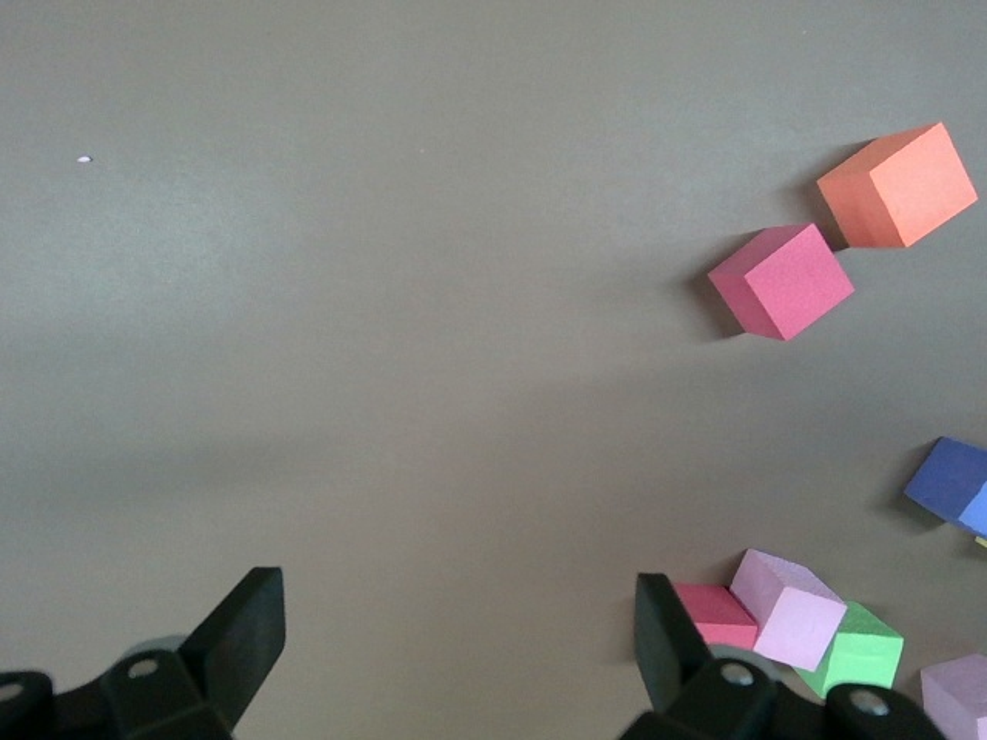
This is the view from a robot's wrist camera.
To bring the orange cube located at 902,185 within the gripper's grasp, should the gripper travel toward the camera image's left side?
Options: yes | no
=> no
A horizontal line sweeps up the photo from the bottom edge. Which of the orange cube located at 902,185 or the pale pink cube located at 796,612 does it touch first?
Options: the orange cube | the pale pink cube
=> the pale pink cube
